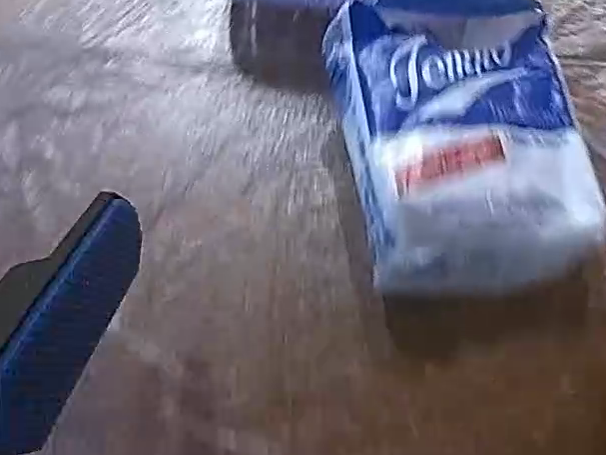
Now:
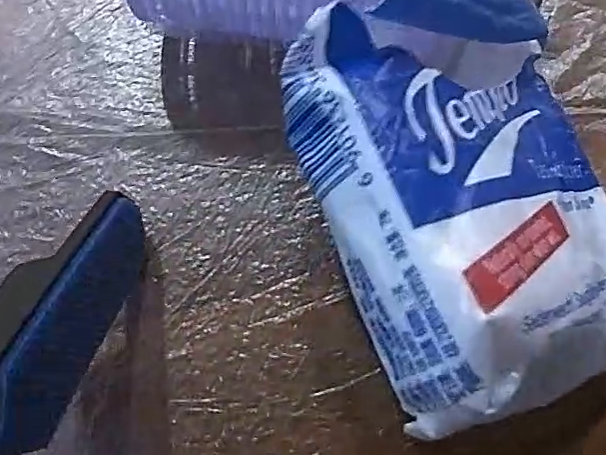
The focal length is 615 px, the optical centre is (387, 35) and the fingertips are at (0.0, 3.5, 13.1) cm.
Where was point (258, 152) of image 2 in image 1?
[304, 82]
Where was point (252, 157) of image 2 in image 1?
[298, 86]
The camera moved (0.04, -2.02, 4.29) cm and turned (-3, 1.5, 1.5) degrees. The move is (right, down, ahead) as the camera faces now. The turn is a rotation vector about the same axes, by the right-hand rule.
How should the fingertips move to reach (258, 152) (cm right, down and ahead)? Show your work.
Same point in image 1: (304, 82)
Lens distortion: small
Without the rotation = (304, 82) rotated by (3, -1.5, -1.5) degrees = (289, 52)
Disparity in y = 52 - 152 = -100 px
Pixels from centre = 52 - 35 = 17 px
Depth = (focal length * move down - pixels from centre * move ahead) / disparity = (615 * (-2.02) - 17 * 4.29) / (-100) = (-1242.3 - 72.93) / (-100) = -1315.23 / (-100) = 13.2 cm
Right of the camera = (x - centre x) * depth / focal length = (258 - 387) * 13.2 / 615 = -2.8 cm
Down from the camera = (y - centre y) * depth / focal length = (152 - 35) * 13.2 / 615 = 2.5 cm
Offset = (right, down, depth) - fingertips = (-2.8, 2.5, 13.2) - (0.0, 3.5, 13.1) = (-2.8, -1.0, 0.1) cm
Would closing now pinch that exact spot? maybe
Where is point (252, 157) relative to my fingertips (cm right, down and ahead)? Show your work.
Same point in image 1: (298, 86)
Lens distortion: small
Without the rotation = (298, 86) rotated by (3, -1.5, -1.5) degrees = (283, 56)
Disparity in y = 56 - 157 = -101 px
Pixels from centre = 56 - 35 = 21 px
Depth = (focal length * move down - pixels from centre * move ahead) / disparity = (615 * (-2.02) - 21 * 4.29) / (-101) = (-1242.3 - 90.09) / (-101) = -1332.39 / (-101) = 13.2 cm
Right of the camera = (x - centre x) * depth / focal length = (252 - 387) * 13.2 / 615 = -2.9 cm
Down from the camera = (y - centre y) * depth / focal length = (157 - 35) * 13.2 / 615 = 2.6 cm
Offset = (right, down, depth) - fingertips = (-2.9, 2.6, 13.2) - (0.0, 3.5, 13.1) = (-2.9, -0.9, 0.1) cm
Would closing now pinch that exact spot? maybe
